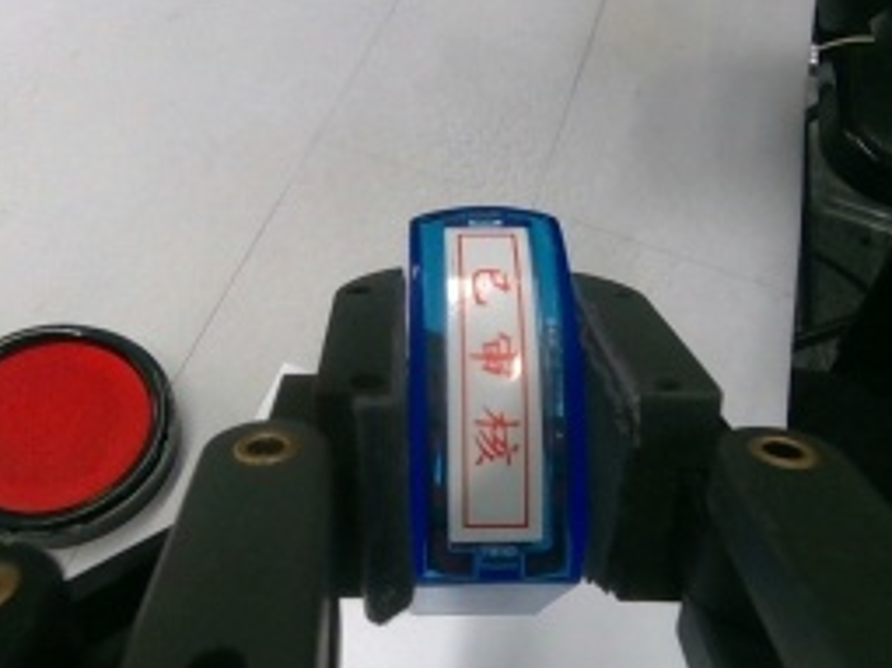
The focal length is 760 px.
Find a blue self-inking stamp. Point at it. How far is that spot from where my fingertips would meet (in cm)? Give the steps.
Where the fingertips would meet: pixel (463, 376), depth: about 10.8 cm
Blue self-inking stamp: pixel (498, 505), depth: about 9.8 cm
Forward = object depth - fingertip depth = 9.8 - 10.8 = -1.0 cm
Right of the fingertips: about 0.4 cm
Down from the fingertips: about 1.7 cm
Total distance = sqrt(forward^2 + right^2 + down^2) = sqrt((-1.0)^2 + 0.4^2 + 1.7^2) = 2.0 cm
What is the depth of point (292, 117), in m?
0.310
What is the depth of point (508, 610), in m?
0.116
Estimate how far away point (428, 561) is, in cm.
9.9
